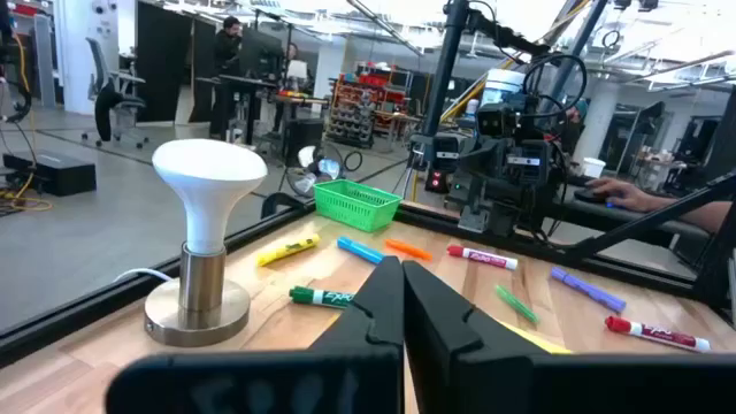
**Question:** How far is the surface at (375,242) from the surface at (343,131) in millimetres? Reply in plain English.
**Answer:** The segment joining the surface at (375,242) and the surface at (343,131) has a length of 3056 mm.

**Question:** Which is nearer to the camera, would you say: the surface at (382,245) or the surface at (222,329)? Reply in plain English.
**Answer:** Of the surface at (382,245) and the surface at (222,329), the one in front from the camera's view is the surface at (222,329).

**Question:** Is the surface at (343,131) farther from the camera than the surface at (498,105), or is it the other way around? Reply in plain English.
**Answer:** Comparing the surface at (498,105) and the surface at (343,131), the more distant object is the surface at (343,131).

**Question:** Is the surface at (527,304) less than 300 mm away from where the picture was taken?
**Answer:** No

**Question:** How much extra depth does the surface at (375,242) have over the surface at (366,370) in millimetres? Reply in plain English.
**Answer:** Taking the surface at (366,370) as the reference, the surface at (375,242) is farther away by 467 mm.

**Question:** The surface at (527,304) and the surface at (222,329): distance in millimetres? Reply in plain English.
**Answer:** The estimated distance from the surface at (222,329) to the surface at (527,304) is 319 mm.

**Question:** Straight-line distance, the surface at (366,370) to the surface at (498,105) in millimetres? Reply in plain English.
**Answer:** Between the surface at (366,370) and the surface at (498,105), the distance is 546 mm.

